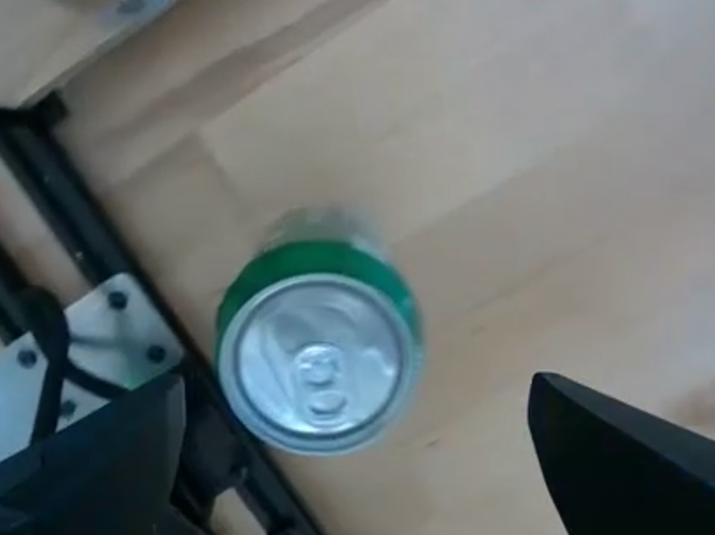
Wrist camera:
Please report the left/right offset of the green aluminium can at column 317, row 310 from the gripper. Measure in m. -> left 0.005 m
Would the gripper still be short of the green aluminium can at column 317, row 310 after advancing 0.1 m in the direction it points? Answer yes or no. -> no
